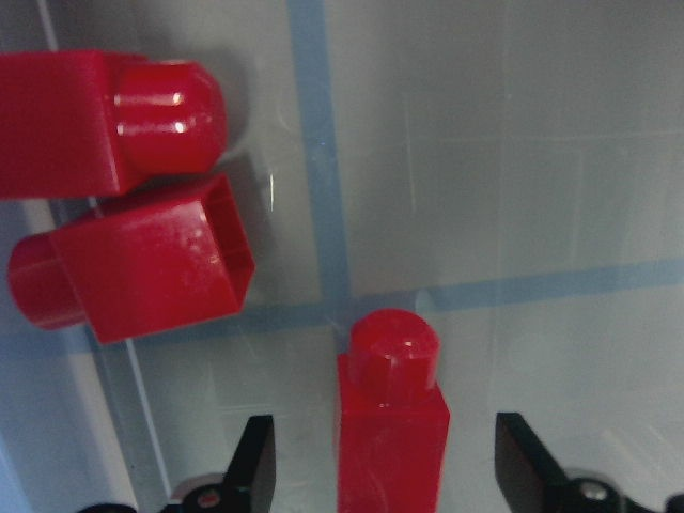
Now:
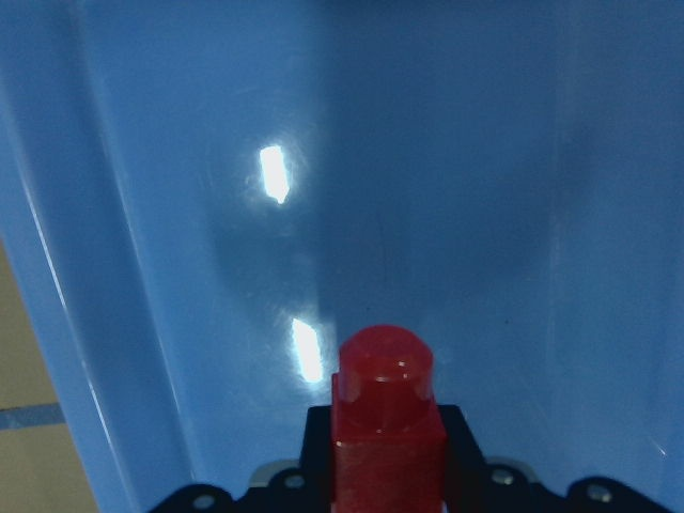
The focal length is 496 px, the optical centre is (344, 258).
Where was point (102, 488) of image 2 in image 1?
out of view
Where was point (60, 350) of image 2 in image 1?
out of view
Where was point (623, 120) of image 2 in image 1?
out of view
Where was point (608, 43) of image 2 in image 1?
out of view
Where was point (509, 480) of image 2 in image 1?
on the gripper
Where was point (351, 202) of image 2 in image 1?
out of view
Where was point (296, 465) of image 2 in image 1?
on the gripper
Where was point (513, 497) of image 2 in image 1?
on the gripper
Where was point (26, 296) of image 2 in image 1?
out of view
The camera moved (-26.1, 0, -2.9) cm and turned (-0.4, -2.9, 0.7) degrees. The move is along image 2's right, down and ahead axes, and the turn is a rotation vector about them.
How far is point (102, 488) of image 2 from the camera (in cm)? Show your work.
Same point in image 1: out of view, so can't triangulate
Depth ≈ 17.0 cm
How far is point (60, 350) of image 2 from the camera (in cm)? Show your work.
Same point in image 1: out of view, so can't triangulate
Depth ≈ 15.1 cm
